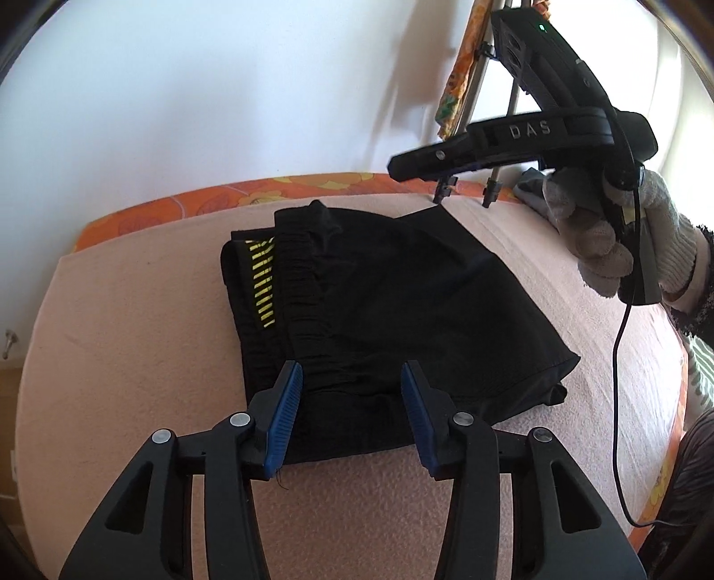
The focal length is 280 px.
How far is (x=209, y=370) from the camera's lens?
0.532 ft

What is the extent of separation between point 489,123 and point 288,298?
0.161 metres

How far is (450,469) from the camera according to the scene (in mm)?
60

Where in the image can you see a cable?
(615, 401)

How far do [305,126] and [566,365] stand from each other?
0.414 meters

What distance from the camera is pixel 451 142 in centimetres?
12.7

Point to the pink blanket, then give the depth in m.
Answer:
(133,357), 0.154 m

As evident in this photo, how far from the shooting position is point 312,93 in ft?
0.974

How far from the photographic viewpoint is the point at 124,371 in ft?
0.472

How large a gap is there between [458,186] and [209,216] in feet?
1.392

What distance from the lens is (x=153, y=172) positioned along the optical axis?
0.937 ft

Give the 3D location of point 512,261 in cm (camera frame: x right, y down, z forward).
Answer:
(20.8, -4.3, 30.6)

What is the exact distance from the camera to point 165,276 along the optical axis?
0.212m

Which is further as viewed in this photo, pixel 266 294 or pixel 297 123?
pixel 297 123

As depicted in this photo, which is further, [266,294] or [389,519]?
[266,294]

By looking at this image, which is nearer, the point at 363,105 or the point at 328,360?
the point at 328,360

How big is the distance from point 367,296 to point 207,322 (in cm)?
12.5

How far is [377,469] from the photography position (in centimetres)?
13.3

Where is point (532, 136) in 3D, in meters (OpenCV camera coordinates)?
(0.083, -0.072, 0.089)
